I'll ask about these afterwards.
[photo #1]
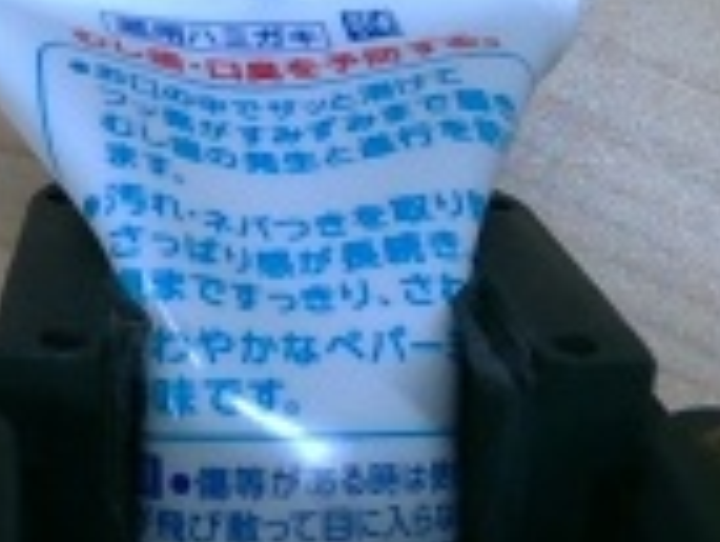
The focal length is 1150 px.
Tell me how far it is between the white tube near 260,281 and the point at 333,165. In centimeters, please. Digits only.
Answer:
1.0
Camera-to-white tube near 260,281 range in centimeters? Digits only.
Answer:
8.3
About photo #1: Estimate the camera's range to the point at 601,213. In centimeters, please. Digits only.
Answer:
12.5
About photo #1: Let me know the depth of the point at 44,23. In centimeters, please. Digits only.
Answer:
8.4
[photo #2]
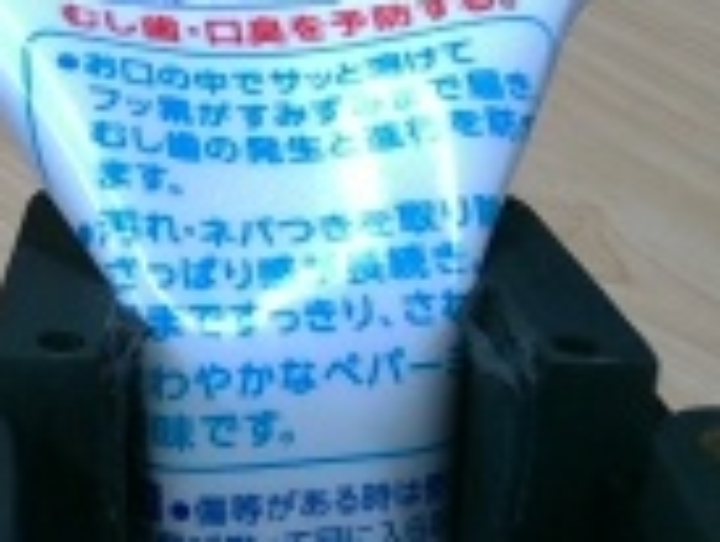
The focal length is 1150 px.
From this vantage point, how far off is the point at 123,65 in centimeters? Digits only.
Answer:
8.5
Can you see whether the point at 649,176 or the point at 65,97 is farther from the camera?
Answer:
point at 649,176
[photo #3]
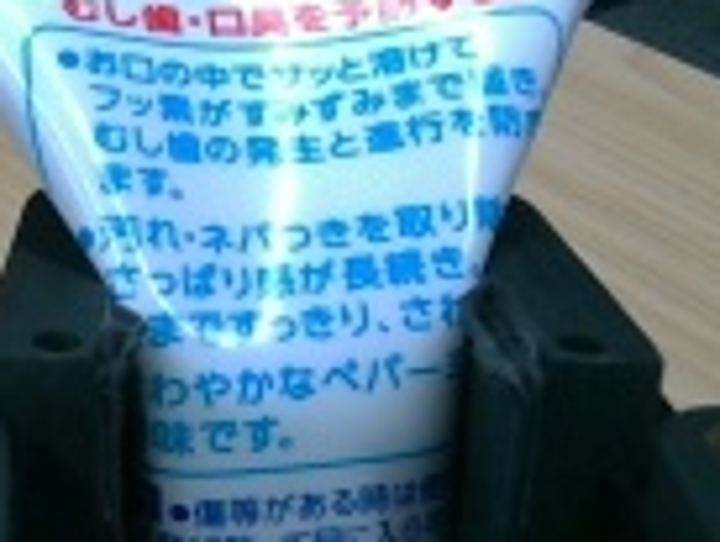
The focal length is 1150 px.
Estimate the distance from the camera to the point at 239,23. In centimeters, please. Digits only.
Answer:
8.6
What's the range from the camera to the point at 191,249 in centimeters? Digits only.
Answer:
8.5
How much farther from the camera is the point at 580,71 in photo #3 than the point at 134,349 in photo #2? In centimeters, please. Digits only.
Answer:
34.5
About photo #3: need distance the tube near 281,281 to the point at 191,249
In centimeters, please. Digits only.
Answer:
0.7
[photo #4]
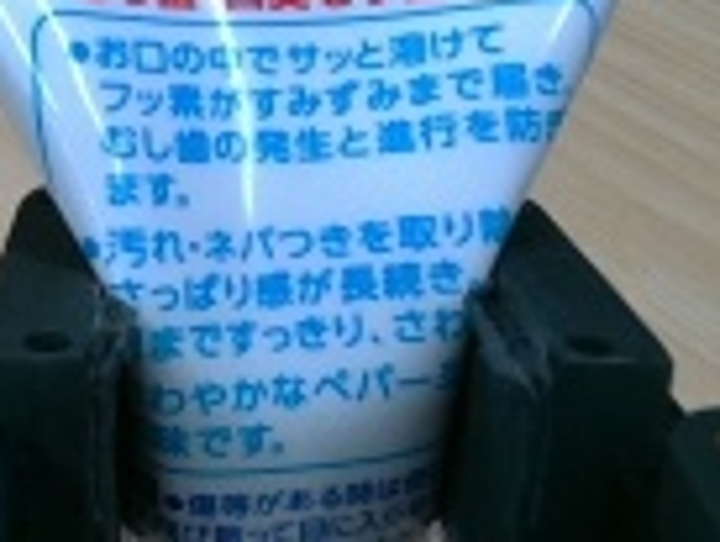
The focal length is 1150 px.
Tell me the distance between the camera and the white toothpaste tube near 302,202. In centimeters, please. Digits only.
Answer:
8.4
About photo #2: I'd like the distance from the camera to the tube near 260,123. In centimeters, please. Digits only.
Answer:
8.7
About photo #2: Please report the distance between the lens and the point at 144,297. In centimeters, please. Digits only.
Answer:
8.4
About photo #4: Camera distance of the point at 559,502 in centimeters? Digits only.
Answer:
8.0
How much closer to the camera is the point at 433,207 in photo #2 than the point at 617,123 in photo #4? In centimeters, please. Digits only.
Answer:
22.3
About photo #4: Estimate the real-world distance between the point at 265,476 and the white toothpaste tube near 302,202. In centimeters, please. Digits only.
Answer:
2.1
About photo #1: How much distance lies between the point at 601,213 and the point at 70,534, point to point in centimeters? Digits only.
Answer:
7.0
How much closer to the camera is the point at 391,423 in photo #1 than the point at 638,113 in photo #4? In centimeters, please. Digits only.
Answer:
23.1
